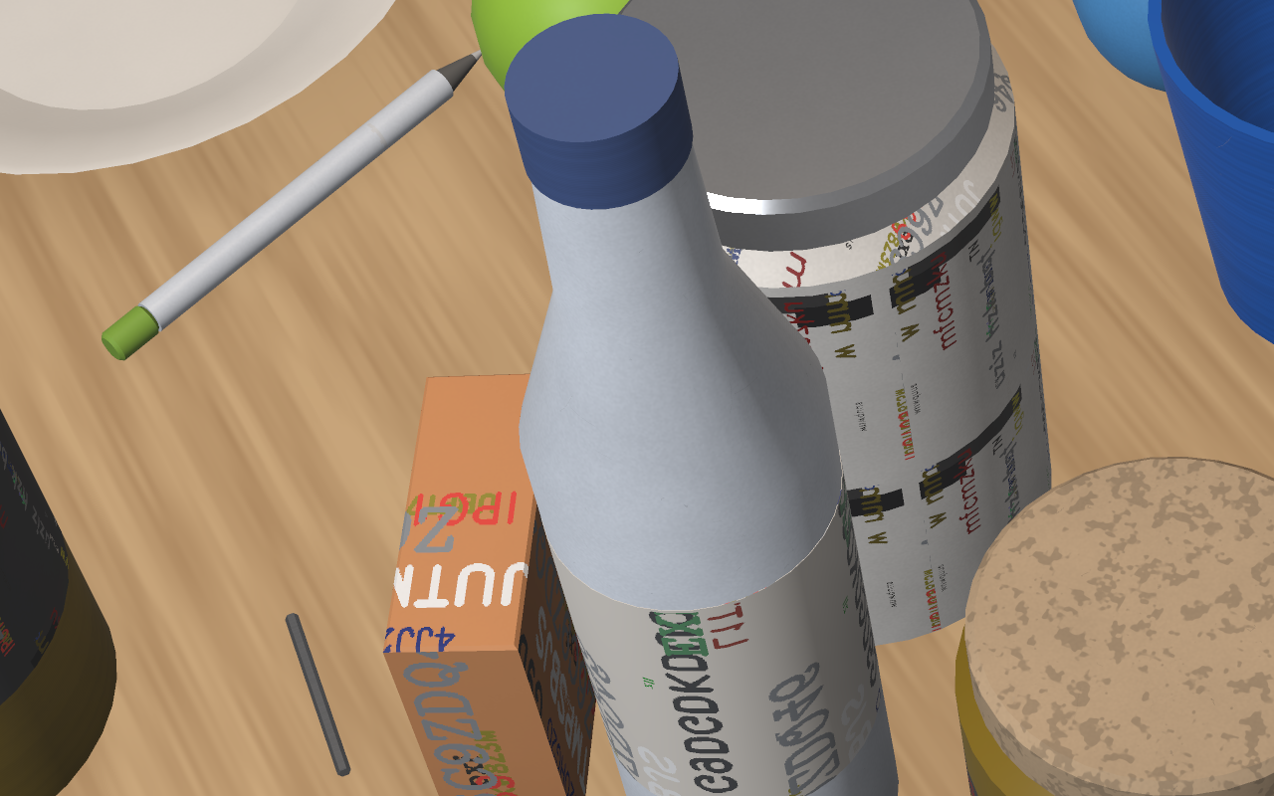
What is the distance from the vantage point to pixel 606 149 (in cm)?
55.0

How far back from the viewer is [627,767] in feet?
2.28

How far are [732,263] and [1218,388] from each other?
0.723 ft

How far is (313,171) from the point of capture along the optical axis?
86.5cm

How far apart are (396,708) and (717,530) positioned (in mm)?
177

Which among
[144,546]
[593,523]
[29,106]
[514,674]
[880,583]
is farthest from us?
[29,106]

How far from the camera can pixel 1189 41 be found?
0.77 metres

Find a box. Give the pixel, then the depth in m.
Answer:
[485,607], 0.683 m

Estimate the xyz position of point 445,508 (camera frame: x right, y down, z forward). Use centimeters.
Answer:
(-4.1, 2.4, 70.1)

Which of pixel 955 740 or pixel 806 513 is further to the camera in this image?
pixel 955 740

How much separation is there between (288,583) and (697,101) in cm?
19.6

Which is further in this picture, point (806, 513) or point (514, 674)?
point (514, 674)

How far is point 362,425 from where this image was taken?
820mm

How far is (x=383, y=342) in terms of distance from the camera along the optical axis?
83.6 cm

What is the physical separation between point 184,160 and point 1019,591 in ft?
1.08

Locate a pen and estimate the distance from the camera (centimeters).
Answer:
(284,209), 85.9 centimeters

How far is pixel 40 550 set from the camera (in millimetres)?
735

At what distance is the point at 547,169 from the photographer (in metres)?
0.56

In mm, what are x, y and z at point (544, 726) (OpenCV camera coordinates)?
(-20, 70, 700)
